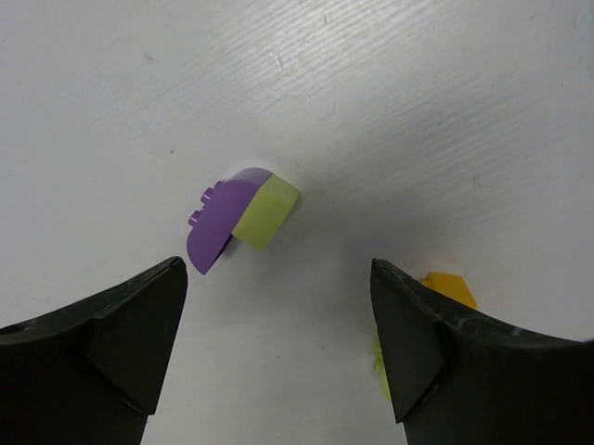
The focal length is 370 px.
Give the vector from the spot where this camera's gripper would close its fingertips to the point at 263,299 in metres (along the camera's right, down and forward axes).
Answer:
(-0.013, 0.033, 0.095)

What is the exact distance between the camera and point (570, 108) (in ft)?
0.578

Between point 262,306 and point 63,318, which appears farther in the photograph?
point 262,306

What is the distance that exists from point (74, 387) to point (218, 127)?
16.1 cm

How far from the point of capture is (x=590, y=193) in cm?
18.8

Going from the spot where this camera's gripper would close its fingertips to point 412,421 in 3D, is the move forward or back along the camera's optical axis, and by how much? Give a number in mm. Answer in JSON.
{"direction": "back", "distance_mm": 52}

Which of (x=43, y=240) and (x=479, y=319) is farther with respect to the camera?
(x=43, y=240)

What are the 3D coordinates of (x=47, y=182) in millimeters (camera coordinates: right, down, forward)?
(-161, -29, 240)

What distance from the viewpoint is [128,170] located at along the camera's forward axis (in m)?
0.227

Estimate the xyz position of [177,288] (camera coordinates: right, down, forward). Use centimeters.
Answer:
(-4.3, 2.4, 14.0)

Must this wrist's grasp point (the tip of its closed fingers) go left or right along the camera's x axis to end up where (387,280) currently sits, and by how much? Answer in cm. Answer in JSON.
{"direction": "right", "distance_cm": 3.8}

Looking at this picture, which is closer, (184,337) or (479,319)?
(479,319)

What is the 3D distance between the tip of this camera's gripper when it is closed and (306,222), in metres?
0.074

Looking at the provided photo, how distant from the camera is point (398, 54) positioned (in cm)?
18.0

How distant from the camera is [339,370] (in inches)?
10.02

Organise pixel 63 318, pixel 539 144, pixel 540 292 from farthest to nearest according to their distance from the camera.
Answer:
pixel 540 292
pixel 539 144
pixel 63 318

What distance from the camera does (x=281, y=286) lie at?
0.238 m

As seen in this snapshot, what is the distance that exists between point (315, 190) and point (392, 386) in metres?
0.121

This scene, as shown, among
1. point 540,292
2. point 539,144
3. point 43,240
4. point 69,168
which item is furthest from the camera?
point 43,240

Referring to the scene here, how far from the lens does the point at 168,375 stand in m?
0.283

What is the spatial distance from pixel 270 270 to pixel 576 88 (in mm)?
188

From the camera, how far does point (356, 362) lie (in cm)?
24.9

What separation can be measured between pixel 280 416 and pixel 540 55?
0.926 feet

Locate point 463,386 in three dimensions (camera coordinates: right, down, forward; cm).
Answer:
(3.3, 3.0, 6.8)

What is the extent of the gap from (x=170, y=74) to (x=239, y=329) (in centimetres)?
16.9

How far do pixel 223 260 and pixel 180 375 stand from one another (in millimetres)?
111

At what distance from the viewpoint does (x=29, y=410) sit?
0.064 m
